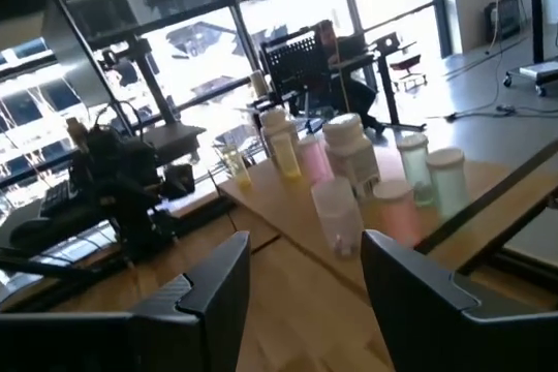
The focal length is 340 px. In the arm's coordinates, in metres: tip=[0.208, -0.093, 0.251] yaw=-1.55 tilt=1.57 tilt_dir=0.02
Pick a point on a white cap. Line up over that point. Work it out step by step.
White cap: at (445, 158)
Spot straight below the gripper: below the image
Error right in the image: about 0.102 m
Error up in the image: about 0.139 m
Image right, in the arm's axes = (cos(yaw), sin(yaw)) = (cos(-1.55), sin(-1.55)) = (0.021, -1.000)
Image up, in the arm's axes = (-sin(yaw), cos(yaw)) = (1.000, 0.021)
Move = error right * image right + error up * image up = 0.102 * (0.021, -1.000) + 0.139 * (1.000, 0.021) = (0.141, -0.099) m
Goal = tip + move = (0.208, -0.093) + (0.141, -0.099) = (0.349, -0.192) m
Length of the move = sqrt(0.141^2 + (-0.099)^2) = 0.172 m
Lined up before moving (within 0.02 m)? 0.172 >= 0.02, so no
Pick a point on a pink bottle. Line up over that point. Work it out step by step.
Pink bottle: at (315, 164)
Spot straight below the gripper: below the image
Error right in the image: about 0.012 m
Error up in the image: about 0.376 m
Image right, in the arm's axes = (cos(yaw), sin(yaw)) = (cos(-1.55), sin(-1.55)) = (0.021, -1.000)
Image up, in the arm's axes = (-sin(yaw), cos(yaw)) = (1.000, 0.021)
Move = error right * image right + error up * image up = 0.012 * (0.021, -1.000) + 0.376 * (1.000, 0.021) = (0.376, -0.004) m
Goal = tip + move = (0.208, -0.093) + (0.376, -0.004) = (0.584, -0.097) m
Length of the move = sqrt(0.376^2 + (-0.004)^2) = 0.376 m
Lined up before moving (within 0.02 m)? 0.376 >= 0.02, so no
